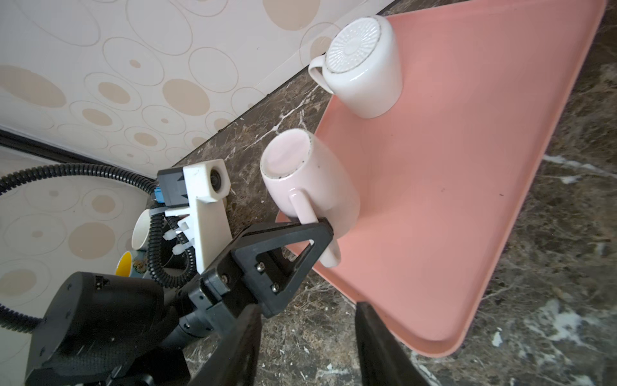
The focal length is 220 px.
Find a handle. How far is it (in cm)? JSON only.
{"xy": [318, 62], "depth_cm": 30.5}
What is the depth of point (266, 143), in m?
0.457
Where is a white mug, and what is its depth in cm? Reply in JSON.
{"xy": [358, 63], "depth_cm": 24.8}
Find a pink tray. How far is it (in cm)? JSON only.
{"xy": [442, 161], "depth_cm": 24.9}
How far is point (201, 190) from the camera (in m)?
0.176
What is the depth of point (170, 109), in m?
0.564
